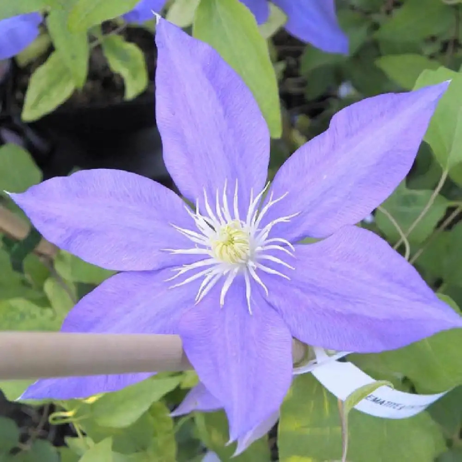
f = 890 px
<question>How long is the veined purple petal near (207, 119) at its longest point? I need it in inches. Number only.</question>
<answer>2.8</answer>
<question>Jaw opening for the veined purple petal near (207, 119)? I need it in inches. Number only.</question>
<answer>1.4</answer>
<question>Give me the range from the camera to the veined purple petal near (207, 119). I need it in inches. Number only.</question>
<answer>12.1</answer>
